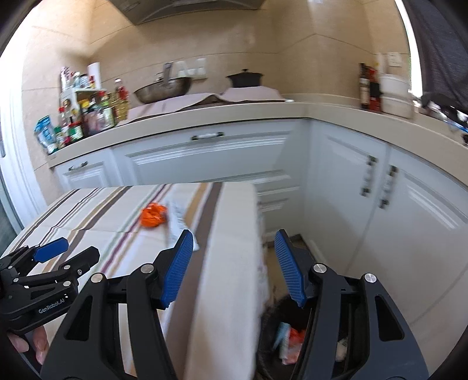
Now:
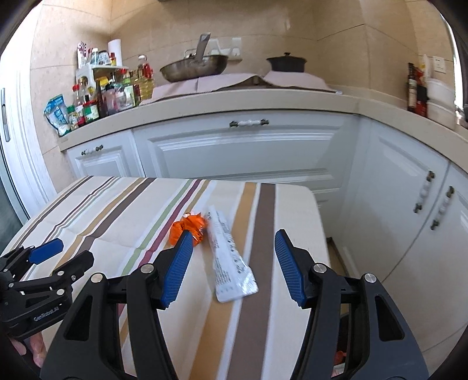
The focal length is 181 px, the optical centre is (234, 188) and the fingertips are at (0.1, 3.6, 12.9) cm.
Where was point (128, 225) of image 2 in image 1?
[111, 219]
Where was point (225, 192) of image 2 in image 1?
[183, 190]
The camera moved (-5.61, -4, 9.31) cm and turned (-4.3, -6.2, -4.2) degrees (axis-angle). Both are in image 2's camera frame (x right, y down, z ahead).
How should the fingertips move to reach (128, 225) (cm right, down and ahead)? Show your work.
In image 1: (111, 219)
Lens distortion: large, but it mostly cancels out here
Without the rotation = (111, 219) rotated by (4.3, 6.2, 4.2) degrees = (137, 196)
Parallax in y = 196 − 225 = -29 px
Pixels from centre = 196 − 188 = 8 px
Depth = (focal length × move down − pixels from centre × move ahead) / parallax = (181 × (-4) − 8 × 9.31) / (-29) = (-724 − 74.48) / (-29) = -798.48 / (-29) = 27.5 cm
Right of the camera ≈ -18.7 cm
Down from the camera ≈ 6.5 cm
Offset = (right, down, depth) − fingertips = (-18.7, 6.5, 27.5) − (0.1, 3.6, 12.9) = (-18.8, 2.9, 14.6) cm
Between the fingers? no
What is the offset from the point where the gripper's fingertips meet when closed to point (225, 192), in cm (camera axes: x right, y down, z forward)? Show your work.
In image 1: (183, 190)
Lens distortion: too large to triangulate
Estimated depth ≈ 34.2 cm
Right of the camera = (x − centre x) × depth / focal length = (225 − 234) × 34.2 / 181 = -1.7 cm
Down from the camera = (y − centre y) × depth / focal length = (192 − 188) × 34.2 / 181 = 0.8 cm
Offset = (right, down, depth) − fingertips = (-1.7, 0.8, 34.2) − (0.1, 3.6, 12.9) = (-1.8, -2.8, 21.3) cm
Between the fingers? no
